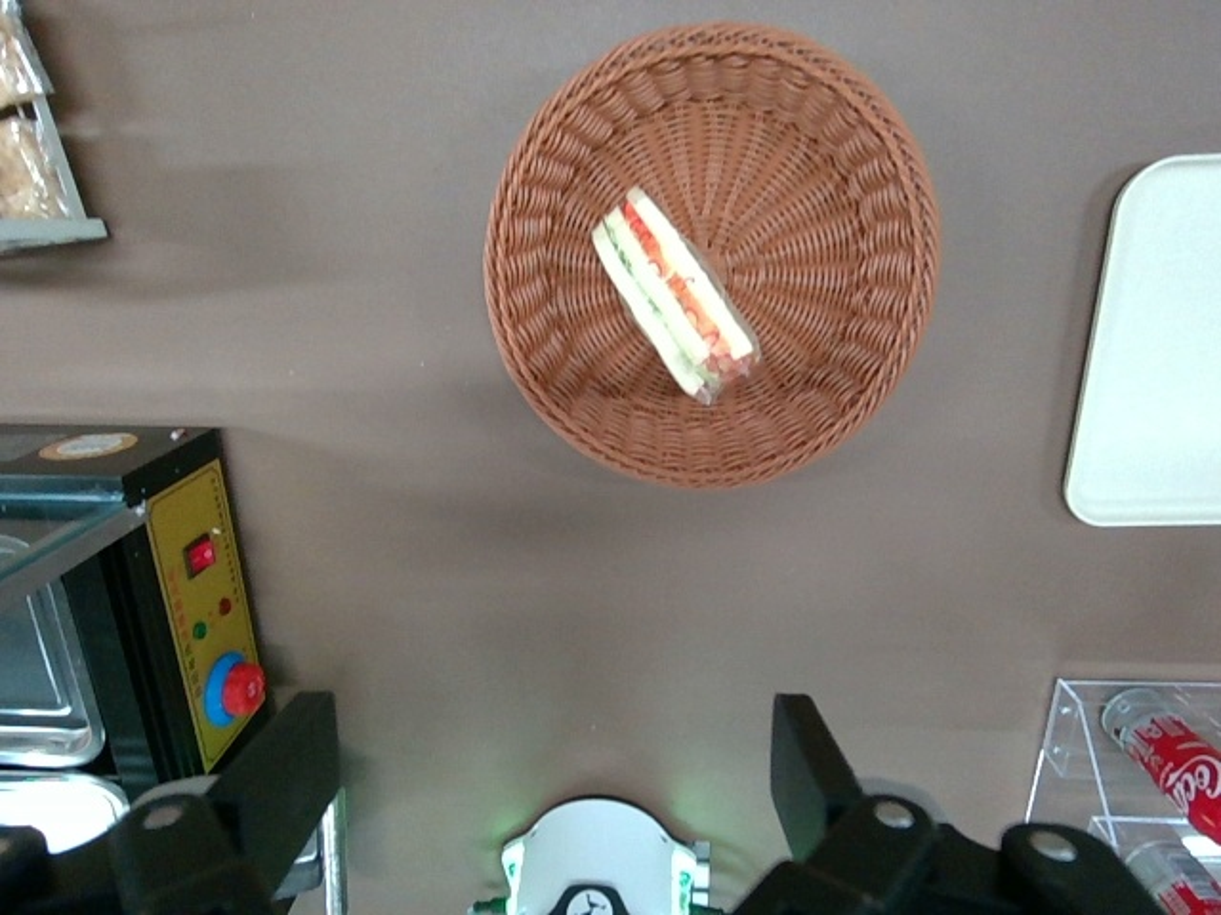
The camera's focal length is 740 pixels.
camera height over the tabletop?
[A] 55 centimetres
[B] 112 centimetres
[A]
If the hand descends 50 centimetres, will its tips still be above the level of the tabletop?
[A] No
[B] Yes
[A]
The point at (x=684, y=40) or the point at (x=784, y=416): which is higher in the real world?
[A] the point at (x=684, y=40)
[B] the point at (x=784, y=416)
[A]
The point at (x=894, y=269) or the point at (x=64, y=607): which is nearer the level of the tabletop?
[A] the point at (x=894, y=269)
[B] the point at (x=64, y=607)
[A]
